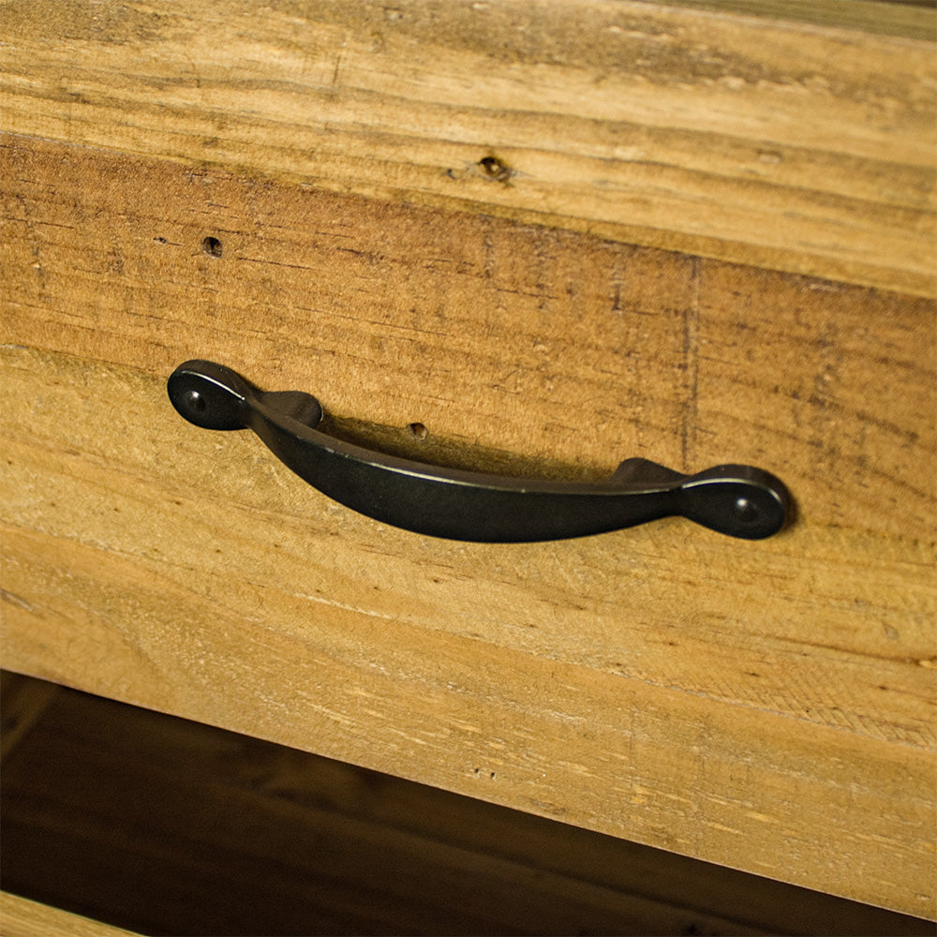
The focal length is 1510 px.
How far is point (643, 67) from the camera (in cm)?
28.0
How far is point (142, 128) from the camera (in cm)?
31.4
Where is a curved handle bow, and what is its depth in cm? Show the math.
Position in the image: (471, 492)
Opposite edges: (176, 408), (776, 529)
Apparent size = √((776 - 176)² + (529 - 408)²) = 612 px
True size ≈ 13.0 cm
Depth = focal length × true size / apparent size = 1510 × 13.0 / 612 = 32.1 cm
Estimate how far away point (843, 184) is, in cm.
27.8
